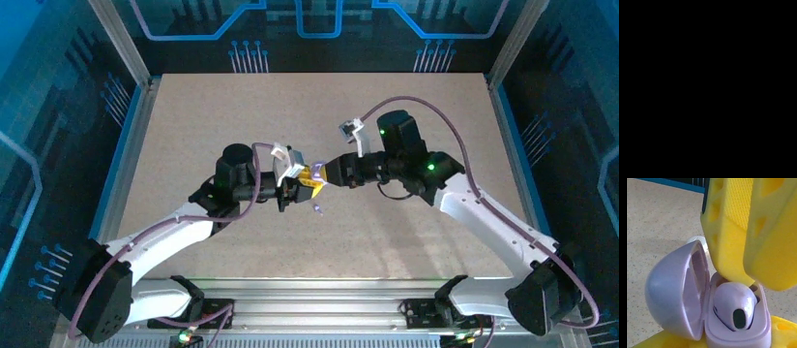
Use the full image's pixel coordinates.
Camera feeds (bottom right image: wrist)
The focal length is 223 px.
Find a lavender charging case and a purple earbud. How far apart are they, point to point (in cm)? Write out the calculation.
Lavender charging case: at (740, 347), depth: about 5.8 cm
Purple earbud: at (734, 307), depth: about 6.1 cm
Offset in the image plane: about 1.0 cm
Depth offset = 6.1 - 5.8 = 0.3 cm
Total distance = sqrt(offset in the image plane^2 + depth offset^2) = sqrt(1.0^2 + 0.3^2) = 1.0 cm
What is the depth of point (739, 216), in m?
0.084
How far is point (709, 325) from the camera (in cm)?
6.3
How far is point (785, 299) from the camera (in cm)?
39.9
